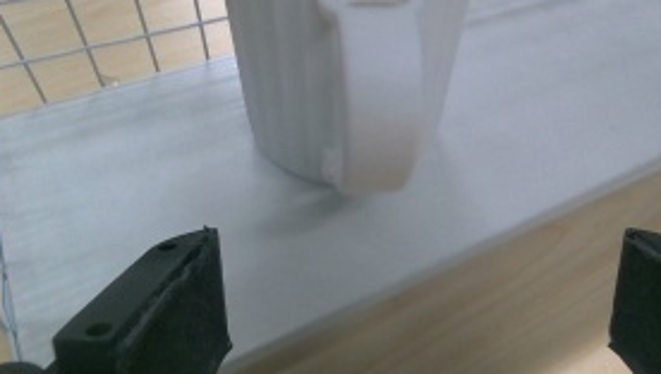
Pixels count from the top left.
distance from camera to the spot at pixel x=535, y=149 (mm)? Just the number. 224
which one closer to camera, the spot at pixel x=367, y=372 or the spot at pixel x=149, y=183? spot at pixel x=367, y=372
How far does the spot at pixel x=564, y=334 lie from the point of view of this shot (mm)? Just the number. 182
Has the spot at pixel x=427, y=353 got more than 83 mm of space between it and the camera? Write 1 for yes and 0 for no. 1
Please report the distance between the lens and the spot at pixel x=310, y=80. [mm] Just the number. 170
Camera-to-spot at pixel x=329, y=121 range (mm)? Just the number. 180
